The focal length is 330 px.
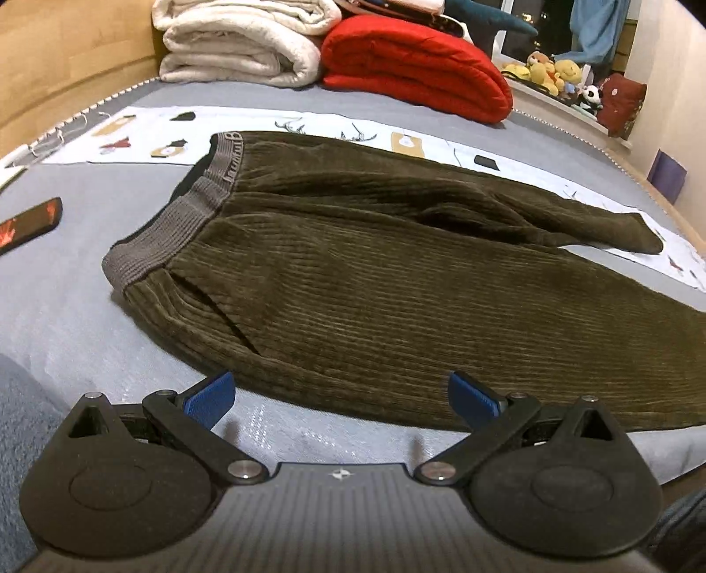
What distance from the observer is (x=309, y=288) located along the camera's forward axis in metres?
0.24

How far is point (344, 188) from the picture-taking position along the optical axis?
13.24 inches

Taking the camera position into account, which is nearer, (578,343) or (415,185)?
(578,343)

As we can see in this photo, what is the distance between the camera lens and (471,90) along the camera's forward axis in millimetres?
757

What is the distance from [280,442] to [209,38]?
3.461 feet

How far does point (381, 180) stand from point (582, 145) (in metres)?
1.39

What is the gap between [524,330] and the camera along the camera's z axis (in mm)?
255

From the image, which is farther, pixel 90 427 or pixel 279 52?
pixel 279 52

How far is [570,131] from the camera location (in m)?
1.19

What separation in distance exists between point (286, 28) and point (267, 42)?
0.251 feet

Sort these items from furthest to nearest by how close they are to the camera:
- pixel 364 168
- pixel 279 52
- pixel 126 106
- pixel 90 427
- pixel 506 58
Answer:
1. pixel 506 58
2. pixel 279 52
3. pixel 126 106
4. pixel 364 168
5. pixel 90 427

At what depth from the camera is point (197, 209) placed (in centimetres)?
28.0

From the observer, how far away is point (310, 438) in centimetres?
17.8

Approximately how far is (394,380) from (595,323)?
255mm

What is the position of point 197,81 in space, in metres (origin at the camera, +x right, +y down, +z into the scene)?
(-0.454, -0.670, 0.794)

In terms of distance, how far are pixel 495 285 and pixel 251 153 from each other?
0.33 metres

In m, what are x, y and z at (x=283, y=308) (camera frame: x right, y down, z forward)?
(-0.041, 0.009, 0.226)

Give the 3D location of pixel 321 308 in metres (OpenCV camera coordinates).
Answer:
(-0.015, 0.009, 0.231)

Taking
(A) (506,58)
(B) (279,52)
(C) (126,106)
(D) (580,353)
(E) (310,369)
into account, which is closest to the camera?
(E) (310,369)

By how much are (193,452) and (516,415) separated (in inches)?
3.43

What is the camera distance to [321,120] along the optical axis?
579mm

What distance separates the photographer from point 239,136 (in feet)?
1.28

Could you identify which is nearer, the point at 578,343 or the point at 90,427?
the point at 90,427
